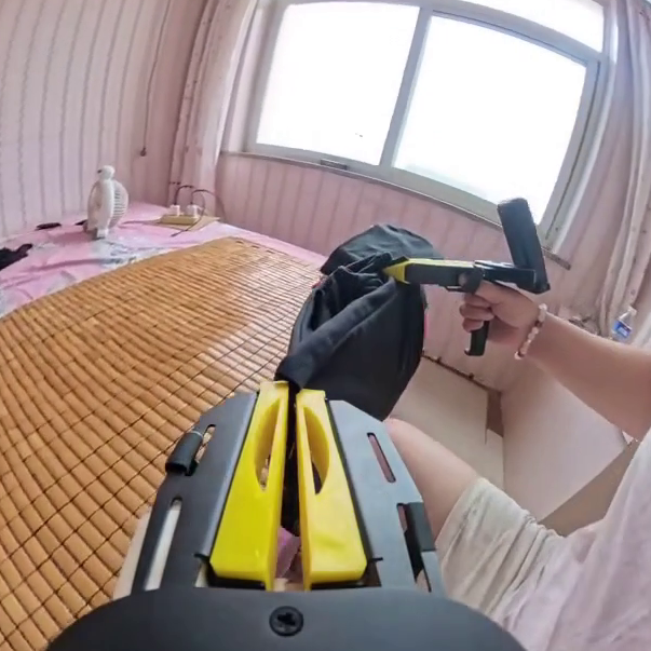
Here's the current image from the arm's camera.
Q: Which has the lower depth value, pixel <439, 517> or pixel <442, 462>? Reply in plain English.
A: Pixel <439, 517> is nearer the lens.
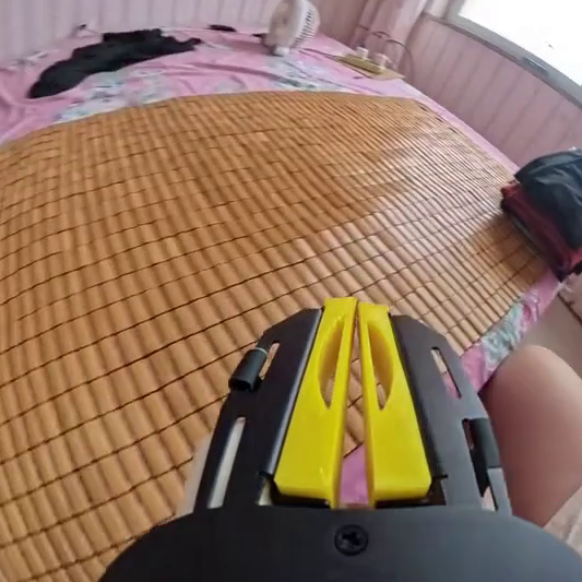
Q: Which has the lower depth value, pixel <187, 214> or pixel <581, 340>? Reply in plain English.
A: Pixel <187, 214> is nearer the lens.
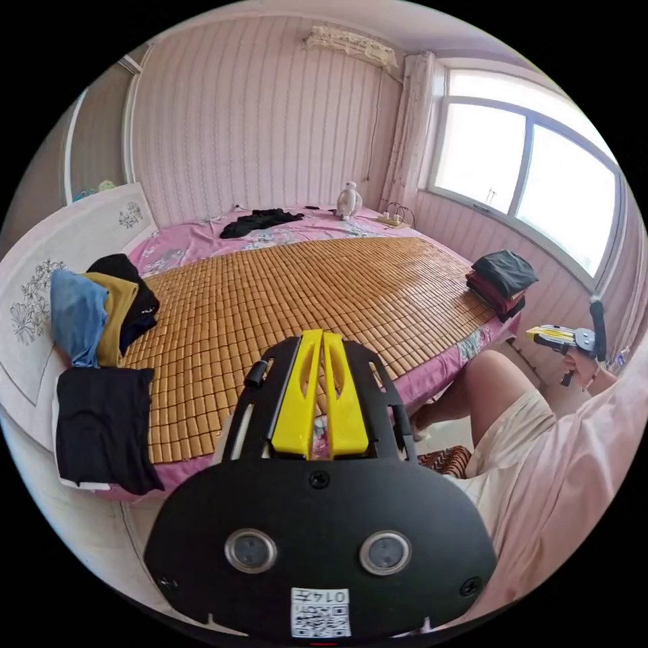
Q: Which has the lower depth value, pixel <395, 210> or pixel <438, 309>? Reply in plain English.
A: Pixel <438, 309> is nearer the lens.
